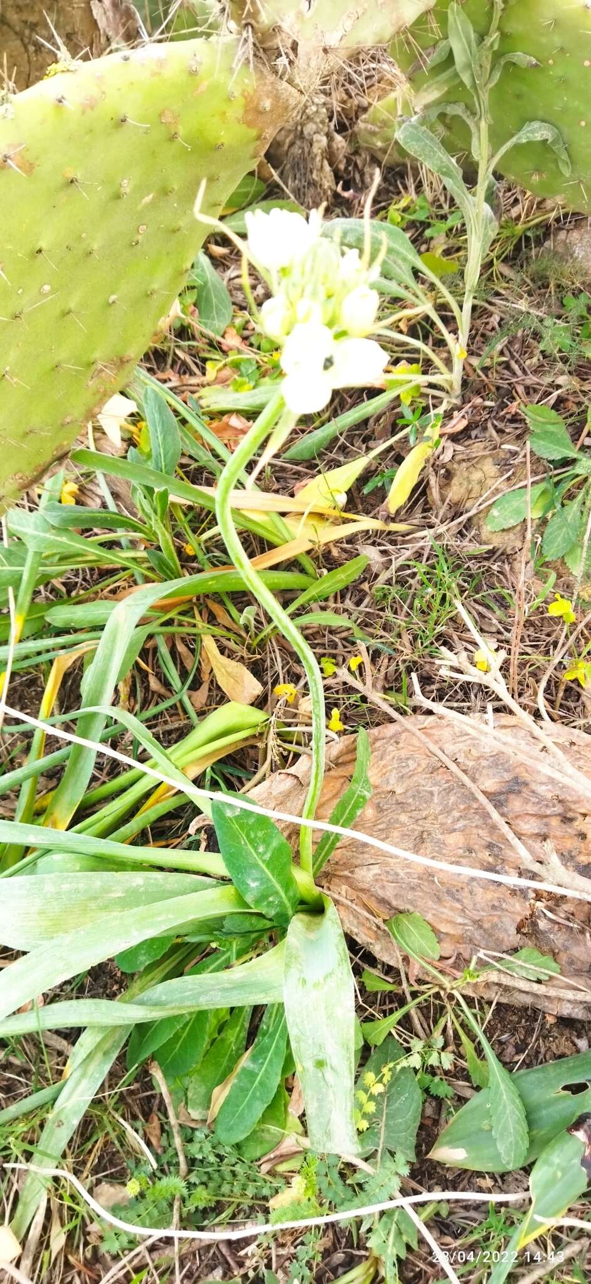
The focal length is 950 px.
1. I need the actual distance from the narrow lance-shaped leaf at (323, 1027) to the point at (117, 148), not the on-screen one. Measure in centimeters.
around 58.4 cm
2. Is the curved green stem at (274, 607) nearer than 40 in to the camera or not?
yes
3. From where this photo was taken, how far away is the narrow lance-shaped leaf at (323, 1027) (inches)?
around 22.1 in
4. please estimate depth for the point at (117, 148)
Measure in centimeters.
around 64.4 cm
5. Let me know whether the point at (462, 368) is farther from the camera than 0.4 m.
yes
